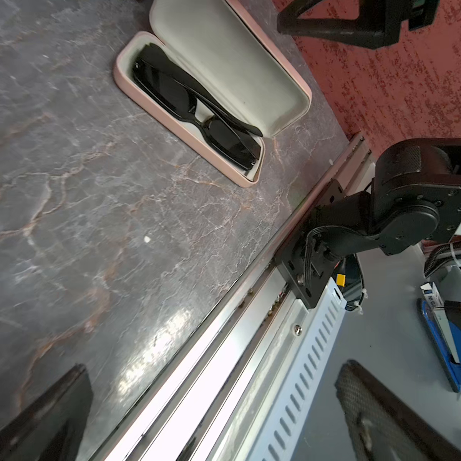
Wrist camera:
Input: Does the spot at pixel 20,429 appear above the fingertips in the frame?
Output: nope
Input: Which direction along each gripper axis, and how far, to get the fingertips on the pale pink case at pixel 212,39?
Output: 0.3 centimeters left / 12.8 centimeters up / 23.9 centimeters forward
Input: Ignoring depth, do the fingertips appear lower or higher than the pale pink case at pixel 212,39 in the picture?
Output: lower
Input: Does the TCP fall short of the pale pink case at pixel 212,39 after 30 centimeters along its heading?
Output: nope
